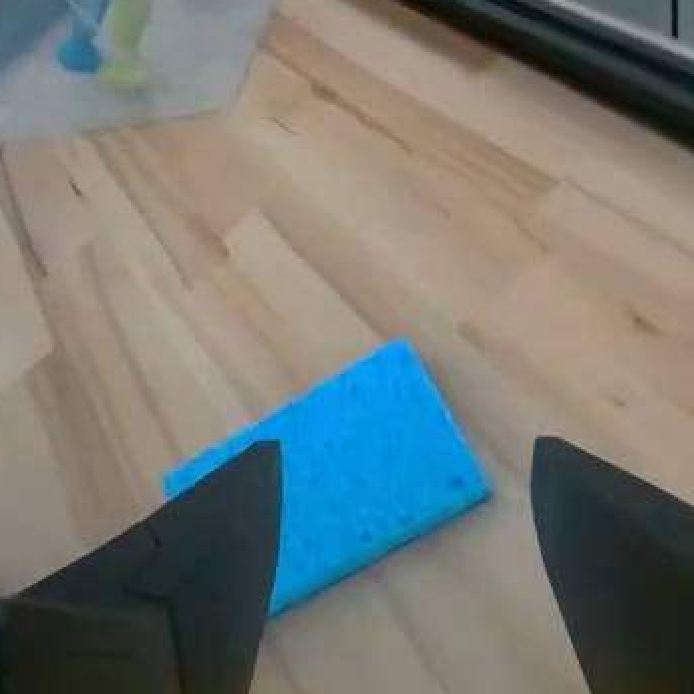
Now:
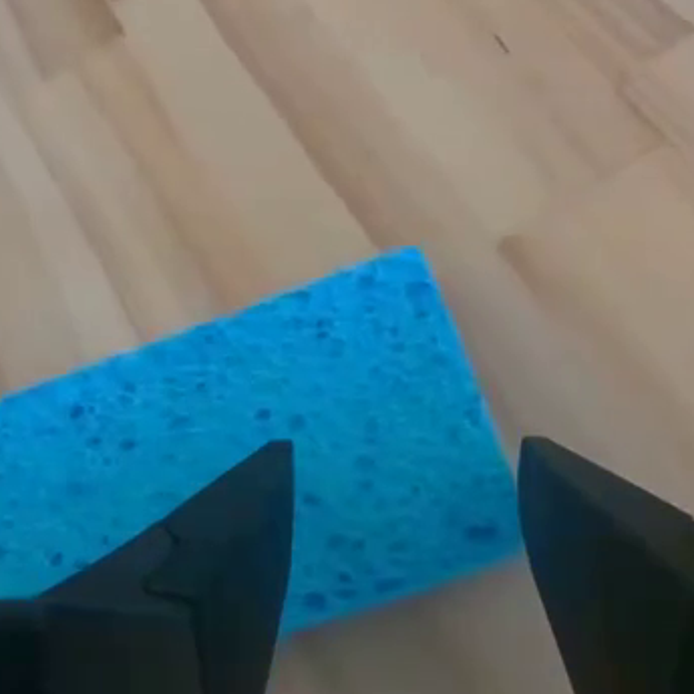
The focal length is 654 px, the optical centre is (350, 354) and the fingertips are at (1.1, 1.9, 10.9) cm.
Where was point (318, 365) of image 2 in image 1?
[355, 410]
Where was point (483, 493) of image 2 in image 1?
[454, 462]
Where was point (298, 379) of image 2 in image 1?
[345, 420]
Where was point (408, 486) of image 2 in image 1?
[412, 466]
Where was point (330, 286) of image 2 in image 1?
[358, 367]
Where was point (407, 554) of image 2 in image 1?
[415, 502]
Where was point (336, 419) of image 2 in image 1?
[368, 437]
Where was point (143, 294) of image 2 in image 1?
[256, 395]
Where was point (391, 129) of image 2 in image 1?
[387, 275]
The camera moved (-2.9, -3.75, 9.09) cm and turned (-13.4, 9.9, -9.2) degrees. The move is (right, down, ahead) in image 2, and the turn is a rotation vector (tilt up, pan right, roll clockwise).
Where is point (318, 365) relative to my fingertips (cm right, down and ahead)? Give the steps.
Same point in image 1: (355, 410)
Lens distortion: small
Without the rotation = (355, 410) rotated by (13.4, -9.9, 9.2) degrees = (244, 247)
Parallax in y = 247 - 365 = -118 px
Pixels from centre = 247 - 354 = -107 px
Depth = (focal length * move down - pixels from centre * move ahead) / parallax = (654 * (-3.75) - (-107) * 9.09) / (-118) = (-2452.5 - (-972.63)) / (-118) = -1479.87 / (-118) = 12.5 cm
Right of the camera = (x - centre x) * depth / focal length = (318 - 350) * 12.5 / 654 = -0.6 cm
Down from the camera = (y - centre y) * depth / focal length = (365 - 354) * 12.5 / 654 = 0.2 cm
From the fingertips = (right, down, depth) - fingertips = (-0.6, 0.2, 12.5) - (1.1, 1.9, 10.9) = (-1.7, -1.7, 1.6) cm
Between the fingers? no
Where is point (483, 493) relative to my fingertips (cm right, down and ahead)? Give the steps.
Same point in image 1: (454, 462)
Lens distortion: small
Without the rotation = (454, 462) rotated by (13.4, -9.9, 9.2) degrees = (334, 314)
Parallax in y = 314 - 493 = -179 px
Pixels from centre = 314 - 354 = -40 px
Depth = (focal length * move down - pixels from centre * move ahead) / parallax = (654 * (-3.75) - (-40) * 9.09) / (-179) = (-2452.5 - (-363.6)) / (-179) = -2088.9 / (-179) = 11.7 cm
Right of the camera = (x - centre x) * depth / focal length = (483 - 350) * 11.7 / 654 = 2.4 cm
Down from the camera = (y - centre y) * depth / focal length = (493 - 354) * 11.7 / 654 = 2.5 cm
From the fingertips = (right, down, depth) - fingertips = (2.4, 2.5, 11.7) - (1.1, 1.9, 10.9) = (1.3, 0.6, 0.8) cm
Between the fingers? maybe
